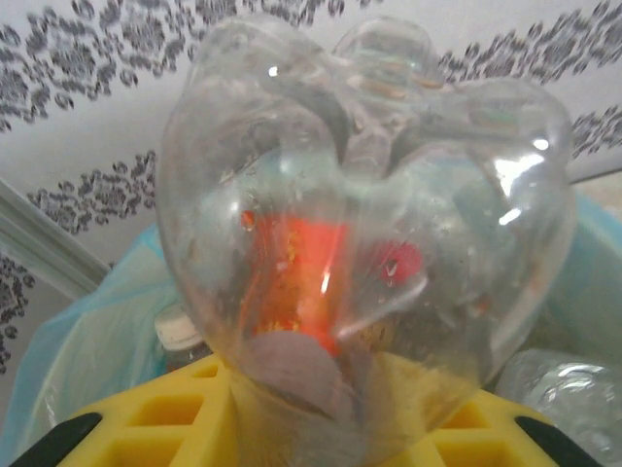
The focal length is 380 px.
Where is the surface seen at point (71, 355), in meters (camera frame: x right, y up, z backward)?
(-0.114, -0.058, -0.185)

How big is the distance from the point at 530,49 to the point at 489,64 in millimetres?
40

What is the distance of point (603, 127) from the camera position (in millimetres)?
463

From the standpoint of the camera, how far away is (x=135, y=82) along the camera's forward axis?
32.0 centimetres

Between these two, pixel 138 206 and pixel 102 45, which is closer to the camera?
pixel 102 45

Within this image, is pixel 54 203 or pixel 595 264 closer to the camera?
pixel 595 264

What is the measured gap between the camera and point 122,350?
0.696 ft

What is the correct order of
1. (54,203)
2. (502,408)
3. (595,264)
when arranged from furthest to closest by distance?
(54,203) → (595,264) → (502,408)

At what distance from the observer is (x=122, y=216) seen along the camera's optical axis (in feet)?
1.412

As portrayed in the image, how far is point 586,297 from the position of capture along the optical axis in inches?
6.53

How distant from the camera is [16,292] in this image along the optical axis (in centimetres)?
38.6

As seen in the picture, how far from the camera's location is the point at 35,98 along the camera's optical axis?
1.029ft

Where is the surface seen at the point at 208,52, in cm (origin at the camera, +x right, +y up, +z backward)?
(-7.8, 14.9, -30.7)

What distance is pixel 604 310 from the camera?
15.7 centimetres

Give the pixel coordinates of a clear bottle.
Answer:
(369,214)

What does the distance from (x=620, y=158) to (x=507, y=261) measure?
506 mm

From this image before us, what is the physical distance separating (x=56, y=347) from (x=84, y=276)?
1.019 feet

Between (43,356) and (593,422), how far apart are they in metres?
0.225
